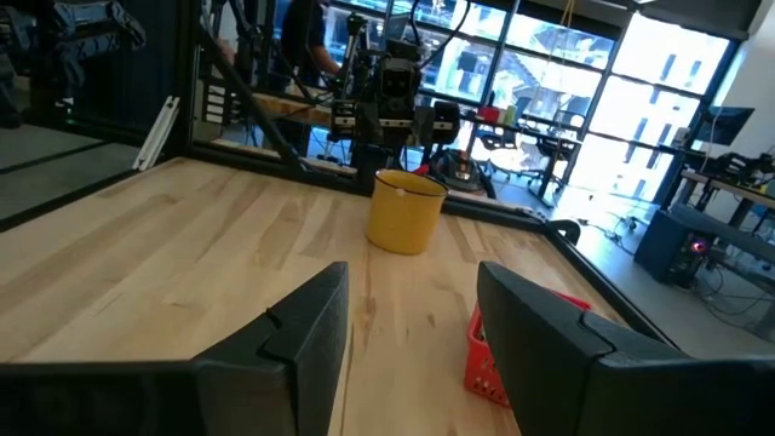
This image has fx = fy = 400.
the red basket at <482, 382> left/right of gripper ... Right.
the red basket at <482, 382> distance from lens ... 32.3 centimeters.
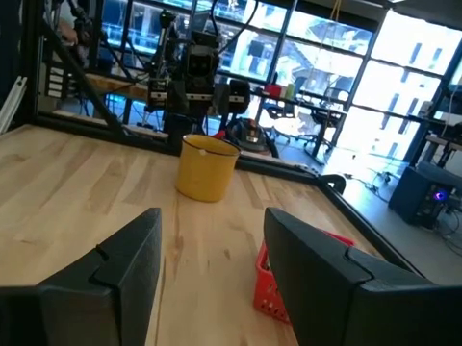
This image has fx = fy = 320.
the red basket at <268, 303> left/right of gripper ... Right.
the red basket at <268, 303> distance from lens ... 32.3 centimeters.
